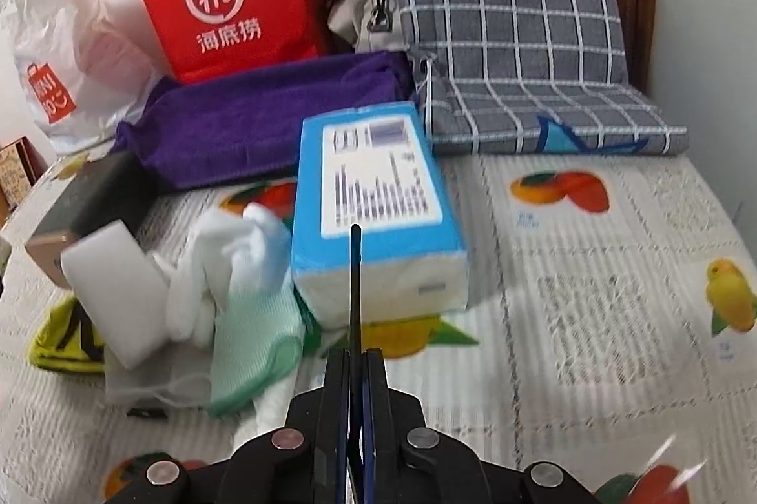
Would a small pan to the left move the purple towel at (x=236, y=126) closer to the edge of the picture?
No.
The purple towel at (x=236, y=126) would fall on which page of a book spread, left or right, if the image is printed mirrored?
Right.
